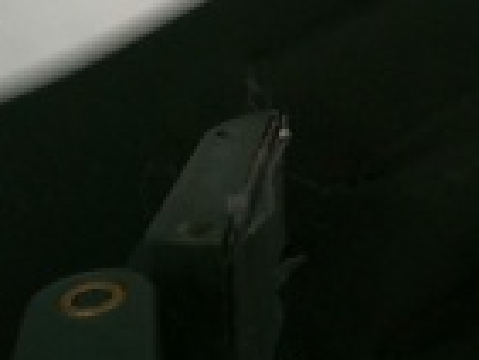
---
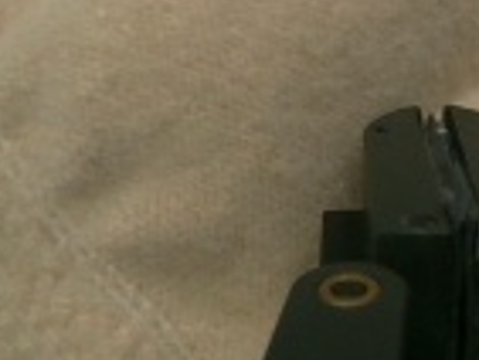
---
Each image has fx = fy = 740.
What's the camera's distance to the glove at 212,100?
4.3 inches
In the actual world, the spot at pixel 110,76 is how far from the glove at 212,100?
0.6 inches
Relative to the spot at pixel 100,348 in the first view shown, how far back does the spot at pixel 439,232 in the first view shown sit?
1.7 inches
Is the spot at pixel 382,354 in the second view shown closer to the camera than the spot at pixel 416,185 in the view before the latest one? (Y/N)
Y
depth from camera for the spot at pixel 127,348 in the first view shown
2.5 inches
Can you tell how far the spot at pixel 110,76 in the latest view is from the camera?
4.3 inches
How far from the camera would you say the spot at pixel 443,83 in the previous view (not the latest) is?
5.0 inches
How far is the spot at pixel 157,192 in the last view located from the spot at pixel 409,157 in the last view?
1.5 inches
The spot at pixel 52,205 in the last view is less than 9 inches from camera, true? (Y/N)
Y
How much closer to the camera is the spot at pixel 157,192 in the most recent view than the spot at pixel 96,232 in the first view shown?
1.1 inches
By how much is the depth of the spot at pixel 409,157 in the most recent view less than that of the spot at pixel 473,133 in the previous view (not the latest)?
1.0 inches
